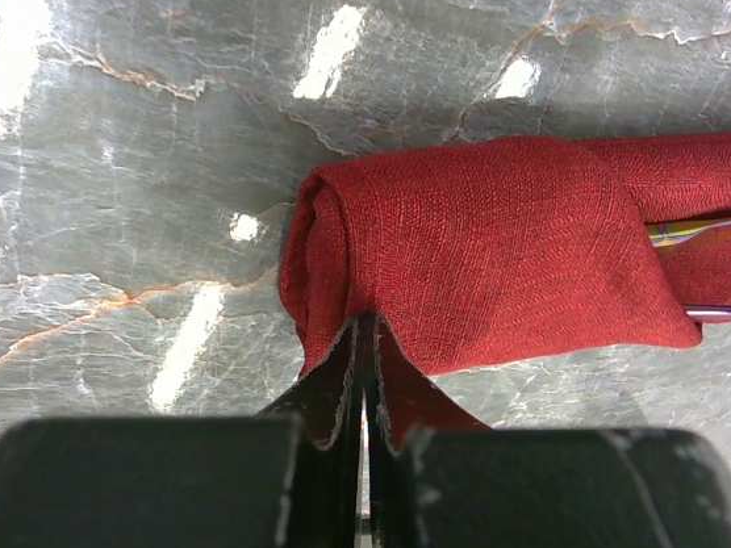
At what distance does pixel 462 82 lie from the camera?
0.134 m

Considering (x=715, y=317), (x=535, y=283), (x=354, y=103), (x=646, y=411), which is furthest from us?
(x=646, y=411)

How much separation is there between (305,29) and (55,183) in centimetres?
6.9

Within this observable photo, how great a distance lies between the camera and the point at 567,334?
0.170m

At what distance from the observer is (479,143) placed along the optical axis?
0.479 ft

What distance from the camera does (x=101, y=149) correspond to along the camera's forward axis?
11.9 centimetres

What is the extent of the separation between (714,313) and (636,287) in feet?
0.199

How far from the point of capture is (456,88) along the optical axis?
0.135 metres

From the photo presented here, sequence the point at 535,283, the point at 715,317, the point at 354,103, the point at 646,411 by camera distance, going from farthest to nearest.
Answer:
the point at 646,411
the point at 715,317
the point at 535,283
the point at 354,103

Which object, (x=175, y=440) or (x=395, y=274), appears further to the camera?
(x=395, y=274)

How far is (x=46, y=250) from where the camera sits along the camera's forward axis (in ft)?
0.433

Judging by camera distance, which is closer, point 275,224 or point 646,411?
point 275,224

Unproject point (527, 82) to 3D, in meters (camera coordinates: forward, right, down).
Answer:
(0.140, 0.045, -0.053)

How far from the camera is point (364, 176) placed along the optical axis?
0.131 m

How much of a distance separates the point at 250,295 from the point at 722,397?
1.079ft

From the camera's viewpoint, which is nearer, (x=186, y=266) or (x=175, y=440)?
(x=175, y=440)

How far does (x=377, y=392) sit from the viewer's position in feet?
0.302

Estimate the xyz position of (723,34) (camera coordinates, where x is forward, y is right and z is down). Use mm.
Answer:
(148, 106, -71)

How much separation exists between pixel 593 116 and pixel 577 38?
0.027 m

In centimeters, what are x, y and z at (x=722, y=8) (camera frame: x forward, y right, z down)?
(14.2, 10.1, -7.5)

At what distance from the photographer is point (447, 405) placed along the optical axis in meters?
0.087

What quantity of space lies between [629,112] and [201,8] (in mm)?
127

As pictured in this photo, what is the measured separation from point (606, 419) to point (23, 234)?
30.1 centimetres
